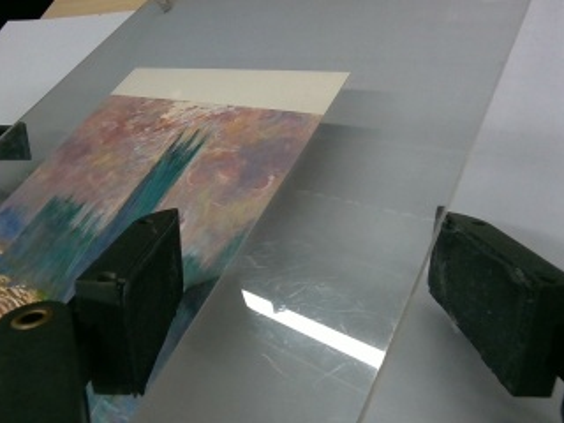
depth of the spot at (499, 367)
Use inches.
approximately 2.8 inches
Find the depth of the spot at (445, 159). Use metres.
approximately 0.124 metres
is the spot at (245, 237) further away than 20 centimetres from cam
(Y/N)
N
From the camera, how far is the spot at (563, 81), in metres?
approximately 0.131 metres
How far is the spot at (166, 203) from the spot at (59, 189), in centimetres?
approximately 6.5 centimetres
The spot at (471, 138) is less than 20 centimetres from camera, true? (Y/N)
Y
